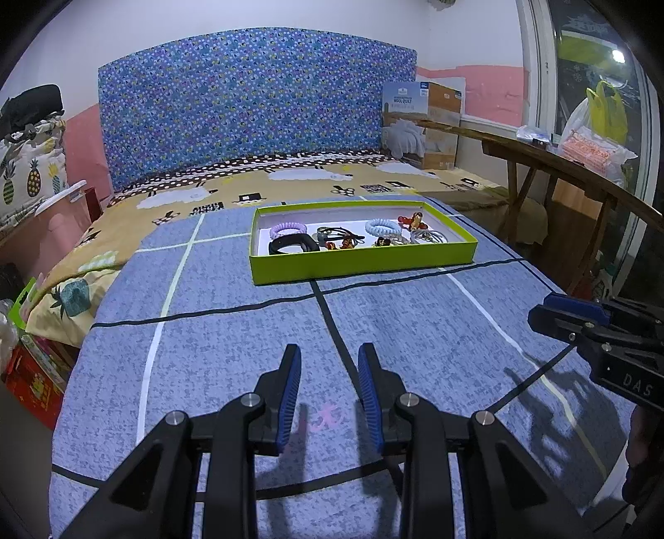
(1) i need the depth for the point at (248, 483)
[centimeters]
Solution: 4.6 cm
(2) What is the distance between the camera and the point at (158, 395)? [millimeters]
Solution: 143 mm
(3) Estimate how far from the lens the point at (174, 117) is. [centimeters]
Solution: 94.9 cm
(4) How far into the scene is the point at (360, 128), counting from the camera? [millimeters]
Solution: 1370 mm
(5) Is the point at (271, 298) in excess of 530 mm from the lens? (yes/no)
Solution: no
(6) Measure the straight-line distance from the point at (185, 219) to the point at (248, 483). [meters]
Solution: 0.478 m
